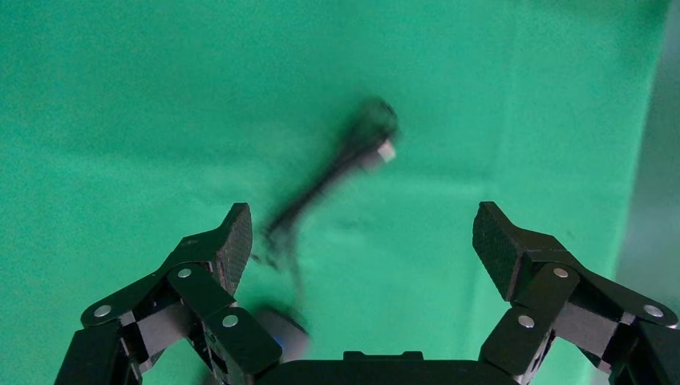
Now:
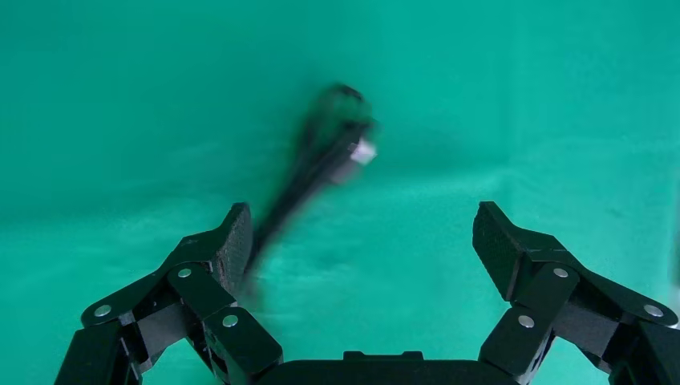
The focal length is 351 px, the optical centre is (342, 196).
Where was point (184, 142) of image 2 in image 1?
[262, 123]
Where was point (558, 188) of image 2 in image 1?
[528, 205]
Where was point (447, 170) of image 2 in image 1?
[446, 176]
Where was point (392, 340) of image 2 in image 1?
[384, 301]
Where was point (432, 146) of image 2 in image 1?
[437, 156]
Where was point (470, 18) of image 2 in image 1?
[478, 68]
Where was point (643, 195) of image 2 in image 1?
[595, 223]
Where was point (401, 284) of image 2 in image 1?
[398, 257]
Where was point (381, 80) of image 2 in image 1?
[407, 102]
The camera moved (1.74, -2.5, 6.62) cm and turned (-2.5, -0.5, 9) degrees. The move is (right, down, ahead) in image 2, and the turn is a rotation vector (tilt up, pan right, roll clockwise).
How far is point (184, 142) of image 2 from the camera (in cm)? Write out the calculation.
Match in image 1: (262, 123)
Lens distortion: small
With the camera's turn undone = (262, 123) rotated by (2.5, 0.5, -9) degrees = (253, 120)
Parallax in x = 253 - 184 = 69 px
Pixels from centre = 253 - 342 = -89 px
Depth = (focal length * move right - pixels from centre * move ahead) / parallax = (351 * 1.74 - (-89) * 6.62) / 69 = (610.74 - (-589.18)) / 69 = 1199.92 / 69 = 17.4 cm
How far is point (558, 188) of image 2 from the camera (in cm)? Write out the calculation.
Match in image 1: (528, 205)
Lens distortion: small
With the camera's turn undone = (528, 205) rotated by (2.5, 0.5, -9) degrees = (530, 160)
Parallax in x = 530 - 558 = -28 px
Pixels from centre = 530 - 342 = 188 px
Depth = (focal length * move right - pixels from centre * move ahead) / parallax = (351 * 1.74 - 188 * 6.62) / (-28) = (610.74 - 1244.56) / (-28) = -633.82 / (-28) = 22.6 cm
